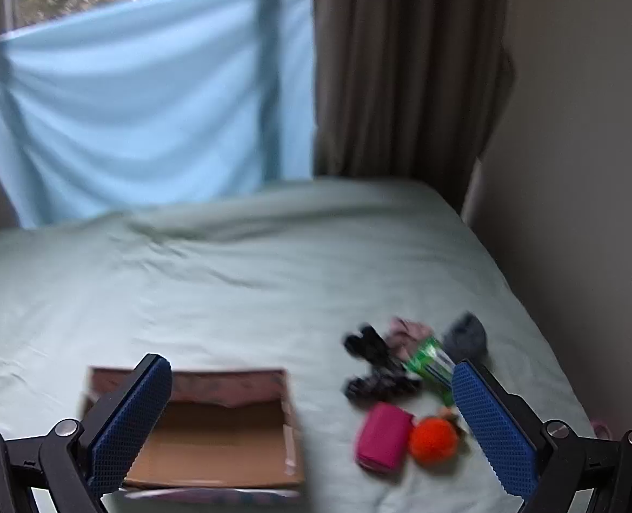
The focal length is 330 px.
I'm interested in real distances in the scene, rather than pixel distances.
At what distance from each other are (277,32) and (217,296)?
769 mm

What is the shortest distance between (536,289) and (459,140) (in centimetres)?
50.3

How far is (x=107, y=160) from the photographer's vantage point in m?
0.913

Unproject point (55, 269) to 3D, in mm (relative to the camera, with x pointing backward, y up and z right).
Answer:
(-828, -30, -840)

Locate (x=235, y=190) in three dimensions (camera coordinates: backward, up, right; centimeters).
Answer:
(-108.8, 22.6, -27.0)

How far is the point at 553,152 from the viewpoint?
0.658 m

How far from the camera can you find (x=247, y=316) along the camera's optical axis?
0.722m

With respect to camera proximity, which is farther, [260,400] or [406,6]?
[406,6]

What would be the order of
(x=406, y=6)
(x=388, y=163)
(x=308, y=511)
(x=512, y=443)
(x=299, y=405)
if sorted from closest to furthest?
(x=512, y=443)
(x=308, y=511)
(x=299, y=405)
(x=406, y=6)
(x=388, y=163)

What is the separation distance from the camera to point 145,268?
2.751 ft

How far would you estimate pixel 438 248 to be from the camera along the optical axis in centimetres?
90.4

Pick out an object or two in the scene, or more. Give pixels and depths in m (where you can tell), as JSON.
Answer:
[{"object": "brown curtain", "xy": [399, 58], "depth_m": 0.734}, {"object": "blue cloth", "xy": [140, 112], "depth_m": 0.857}, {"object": "open cardboard box", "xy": [210, 435], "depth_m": 0.473}, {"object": "pale green bed sheet", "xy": [216, 289], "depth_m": 0.787}, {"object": "green packet", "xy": [430, 362]}, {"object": "orange pompom", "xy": [432, 439]}]

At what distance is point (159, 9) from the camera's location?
0.690 meters

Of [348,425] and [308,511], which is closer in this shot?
[308,511]

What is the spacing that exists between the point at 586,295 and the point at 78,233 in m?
1.570

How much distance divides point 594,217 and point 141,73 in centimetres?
127.0

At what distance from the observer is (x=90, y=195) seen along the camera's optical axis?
0.964 m

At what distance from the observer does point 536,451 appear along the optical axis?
6.0 centimetres
